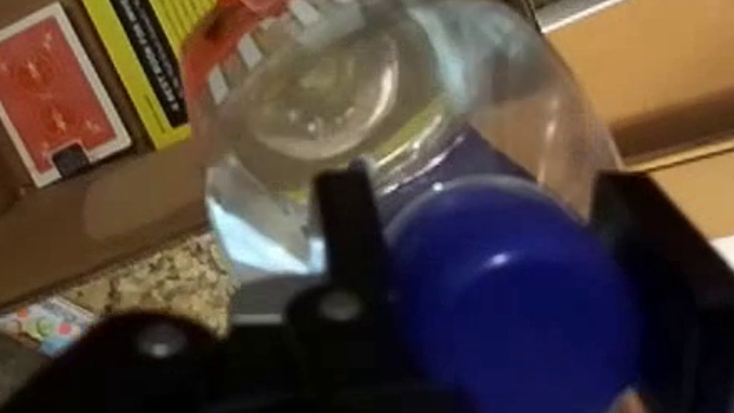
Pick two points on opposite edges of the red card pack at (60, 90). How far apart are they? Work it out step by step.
True size: about 6.3 cm
Endpoints: (2, 121), (94, 73)
Size in pixels = sqrt((94 - 2)^2 + (121 - 73)^2) = 104 px
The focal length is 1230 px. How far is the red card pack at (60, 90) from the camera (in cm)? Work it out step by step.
Distance = focal length * true size / size in pixels = 1230 * 6.3 / 104 = 74.5 cm
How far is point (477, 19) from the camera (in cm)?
21.4
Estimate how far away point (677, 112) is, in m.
0.685
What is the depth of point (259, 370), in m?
0.124
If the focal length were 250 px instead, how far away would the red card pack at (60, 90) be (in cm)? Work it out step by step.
Distance = focal length * true size / size in pixels = 250 * 6.3 / 104 = 15.1 cm
